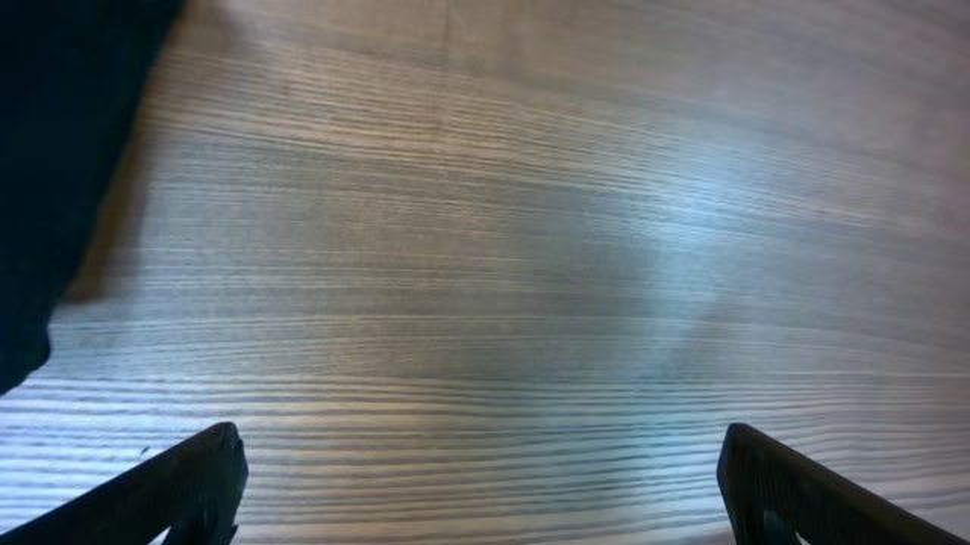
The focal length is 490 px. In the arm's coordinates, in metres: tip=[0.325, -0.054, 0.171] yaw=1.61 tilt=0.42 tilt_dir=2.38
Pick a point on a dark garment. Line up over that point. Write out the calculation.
Dark garment: pixel (79, 44)
Going straight down, the gripper lands at: (382, 280)
Offset right in the image ≈ -0.111 m
Offset up in the image ≈ 0.101 m
Image right, in the arm's axes = (cos(yaw), sin(yaw)) = (cos(1.61), sin(1.61)) = (-0.039, 0.999)
Image up, in the arm's axes = (-sin(yaw), cos(yaw)) = (-0.999, -0.039)
Move = offset right * image right + offset up * image up = -0.111 * (-0.039, 0.999) + 0.101 * (-0.999, -0.039) = (-0.097, -0.115) m
New position = tip + move = (0.325, -0.054) + (-0.097, -0.115) = (0.228, -0.169) m
Distance to move = sqrt((-0.097)^2 + (-0.115)^2) = 0.150 m
Already lined up (within 0.02 m)? 0.150 >= 0.02, so no
